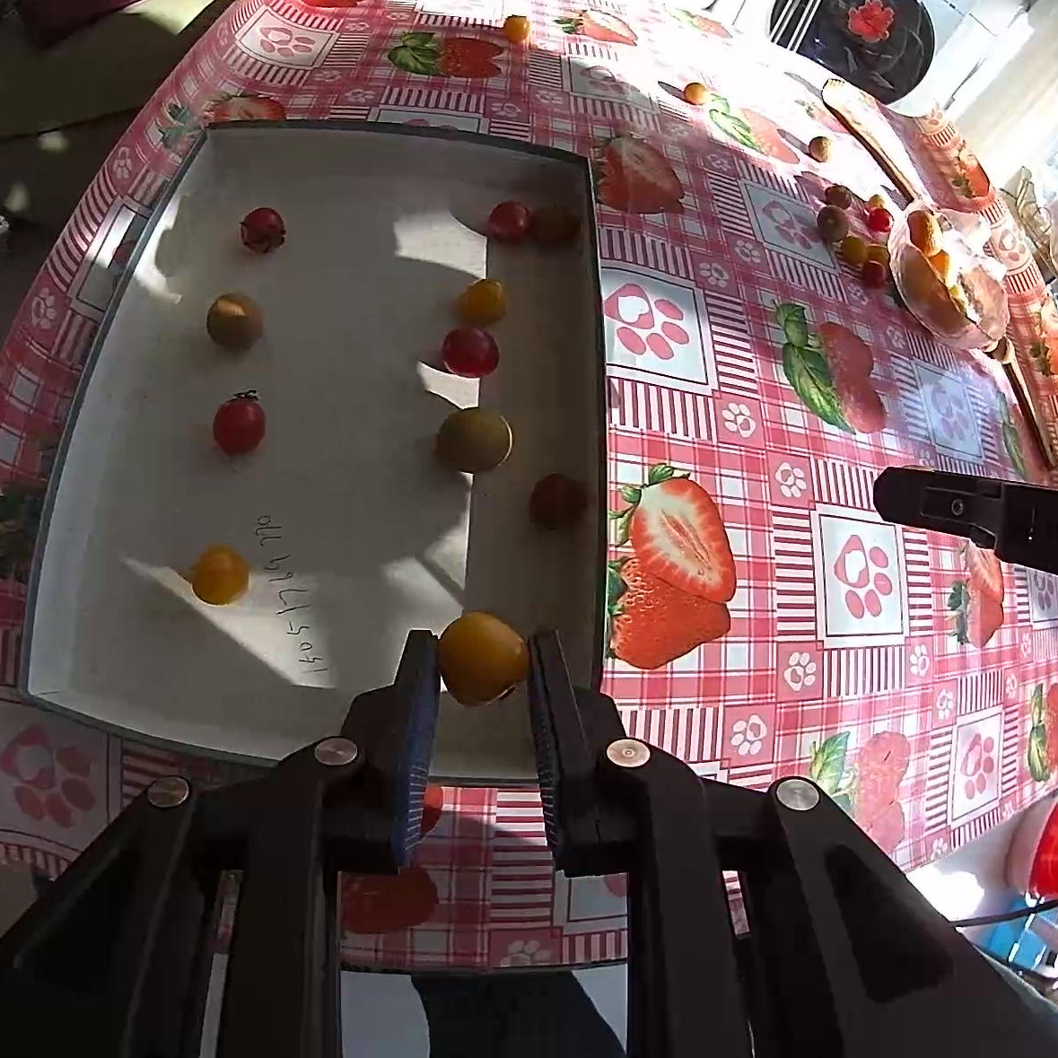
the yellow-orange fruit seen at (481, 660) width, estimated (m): 0.019
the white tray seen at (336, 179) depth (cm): 26.2
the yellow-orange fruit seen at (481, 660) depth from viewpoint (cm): 11.1
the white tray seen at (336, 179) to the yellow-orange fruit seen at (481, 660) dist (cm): 27.3
